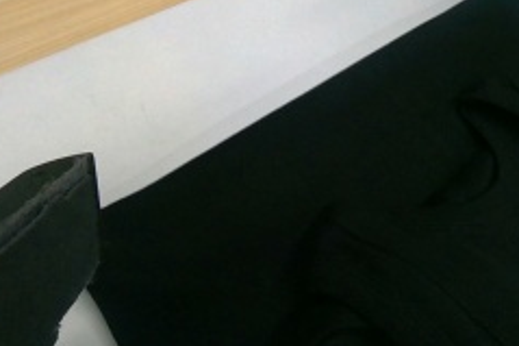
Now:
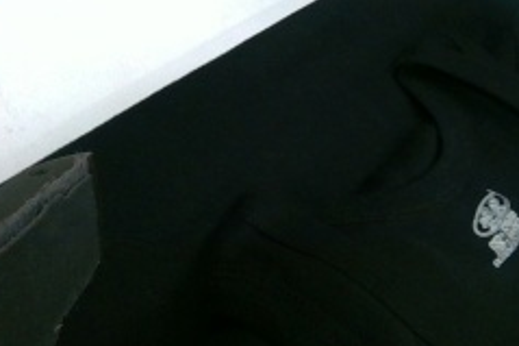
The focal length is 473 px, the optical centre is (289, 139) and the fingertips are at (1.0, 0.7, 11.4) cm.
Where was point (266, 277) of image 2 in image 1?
[354, 266]
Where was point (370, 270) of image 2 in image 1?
[434, 268]
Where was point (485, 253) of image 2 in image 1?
out of view
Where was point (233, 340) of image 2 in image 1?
[327, 313]
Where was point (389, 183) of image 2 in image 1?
[451, 200]
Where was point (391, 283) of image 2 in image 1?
[452, 280]
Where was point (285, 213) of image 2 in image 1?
[366, 219]
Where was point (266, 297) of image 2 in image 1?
[354, 280]
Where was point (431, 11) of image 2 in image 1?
[491, 52]
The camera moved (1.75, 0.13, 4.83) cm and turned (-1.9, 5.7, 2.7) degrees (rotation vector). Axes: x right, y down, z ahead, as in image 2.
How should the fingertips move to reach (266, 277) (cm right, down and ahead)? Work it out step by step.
In image 1: (354, 266)
Lens distortion: small
With the camera's turn undone = (354, 266) rotated by (1.9, -5.7, -2.7) degrees = (312, 246)
Disparity in x = 312 - 266 = 46 px
Pixels from centre = 312 - 289 = 23 px
Depth = (focal length · move right - pixels from centre · move ahead) / disparity = (473 · 1.75 - 23 · 4.83) / 46 = (827.75 - 111.09) / 46 = 716.66 / 46 = 15.6 cm
Right of the camera = (x - centre x) · depth / focal length = (266 - 289) · 15.6 / 473 = -0.8 cm
Down from the camera = (y - centre y) · depth / focal length = (277 - 139) · 15.6 / 473 = 4.6 cm
Offset = (right, down, depth) - fingertips = (-0.8, 4.6, 15.6) - (1.0, 0.7, 11.4) = (-1.8, 3.9, 4.2) cm
Between the fingers? no
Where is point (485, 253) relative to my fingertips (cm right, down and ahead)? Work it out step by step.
In image 1: out of view, so can't triangulate
Depth ≈ 21.2 cm
Right of the camera = (x - centre x) · depth / focal length = (485 - 289) · 21.2 / 473 = 8.8 cm
Down from the camera = (y - centre y) · depth / focal length = (253 - 139) · 21.2 / 473 = 5.1 cm
Offset = (right, down, depth) - fingertips = (8.8, 5.1, 21.2) - (1.0, 0.7, 11.4) = (7.8, 4.4, 9.8) cm
Between the fingers? no
